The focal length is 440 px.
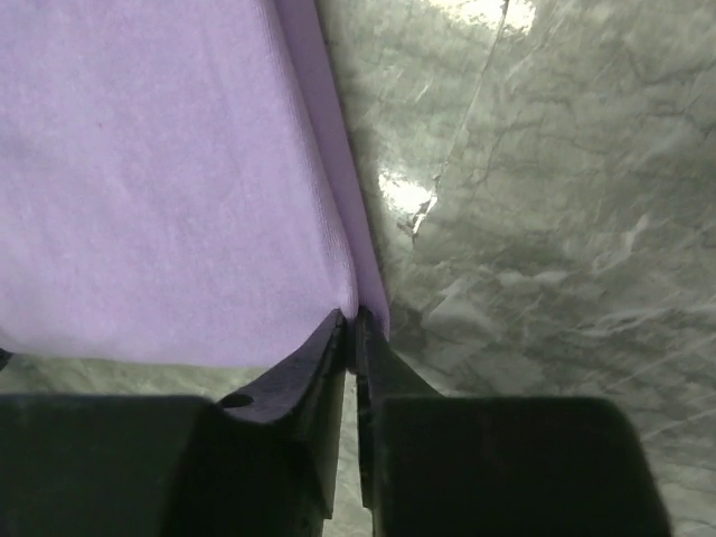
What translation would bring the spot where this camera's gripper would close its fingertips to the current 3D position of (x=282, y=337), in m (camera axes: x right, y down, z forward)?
(-0.025, 0.007, 0.009)

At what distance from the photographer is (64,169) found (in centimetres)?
16.8

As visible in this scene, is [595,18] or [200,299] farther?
[200,299]

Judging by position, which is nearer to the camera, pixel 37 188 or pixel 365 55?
pixel 365 55

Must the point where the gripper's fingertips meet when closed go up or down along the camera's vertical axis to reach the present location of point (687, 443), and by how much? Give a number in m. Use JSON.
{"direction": "down", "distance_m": 0.033}

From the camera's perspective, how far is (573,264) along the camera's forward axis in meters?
0.12

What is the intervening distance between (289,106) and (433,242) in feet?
0.19

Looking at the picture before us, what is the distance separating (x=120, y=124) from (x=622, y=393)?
7.24 inches

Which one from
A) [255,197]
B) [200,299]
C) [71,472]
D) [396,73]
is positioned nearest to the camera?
[71,472]

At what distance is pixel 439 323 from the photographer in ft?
0.47

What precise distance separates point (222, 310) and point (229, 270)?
18 mm

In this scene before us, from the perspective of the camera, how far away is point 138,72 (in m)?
0.14

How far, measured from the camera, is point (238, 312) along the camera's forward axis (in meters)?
0.16

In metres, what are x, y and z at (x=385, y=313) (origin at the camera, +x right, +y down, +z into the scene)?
(0.006, 0.016, 0.145)

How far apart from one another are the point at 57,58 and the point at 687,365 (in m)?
0.22

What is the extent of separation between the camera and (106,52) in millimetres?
142

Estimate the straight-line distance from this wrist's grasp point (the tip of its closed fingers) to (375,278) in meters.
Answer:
0.02

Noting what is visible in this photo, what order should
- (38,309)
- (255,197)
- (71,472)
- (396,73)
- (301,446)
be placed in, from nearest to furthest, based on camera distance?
(71,472) < (301,446) < (396,73) < (255,197) < (38,309)

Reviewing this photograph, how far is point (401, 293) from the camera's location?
14.5 centimetres

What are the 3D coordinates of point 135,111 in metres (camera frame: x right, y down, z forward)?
(-0.078, -0.052, 0.146)

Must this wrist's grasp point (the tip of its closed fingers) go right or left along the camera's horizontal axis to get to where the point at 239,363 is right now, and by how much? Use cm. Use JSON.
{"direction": "left", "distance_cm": 4.4}

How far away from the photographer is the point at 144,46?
13.6 cm

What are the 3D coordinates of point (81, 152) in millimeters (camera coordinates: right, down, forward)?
(-107, -43, 163)

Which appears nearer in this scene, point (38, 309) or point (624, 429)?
point (624, 429)

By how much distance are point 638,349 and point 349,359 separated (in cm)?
8.3

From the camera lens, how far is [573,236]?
117mm

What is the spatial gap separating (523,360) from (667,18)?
95 millimetres
